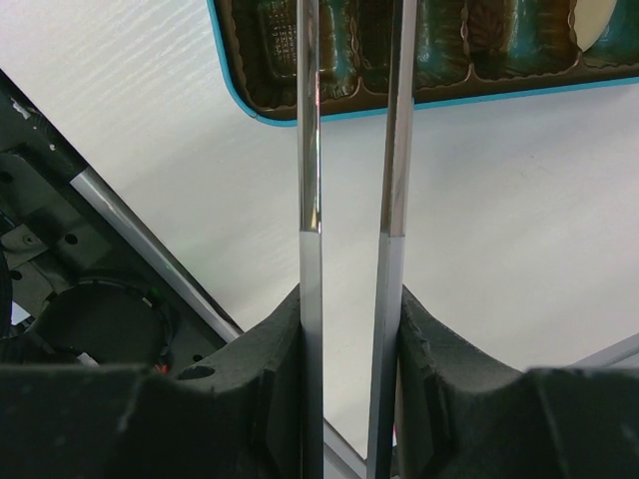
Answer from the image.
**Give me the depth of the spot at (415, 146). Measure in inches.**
8.8 inches.

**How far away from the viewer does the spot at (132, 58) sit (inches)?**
8.0 inches.

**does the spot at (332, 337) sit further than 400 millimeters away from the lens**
Nope.

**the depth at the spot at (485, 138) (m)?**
0.223 meters.

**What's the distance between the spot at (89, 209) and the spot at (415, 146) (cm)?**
17.5 centimeters.

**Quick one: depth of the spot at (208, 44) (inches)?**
7.9 inches.

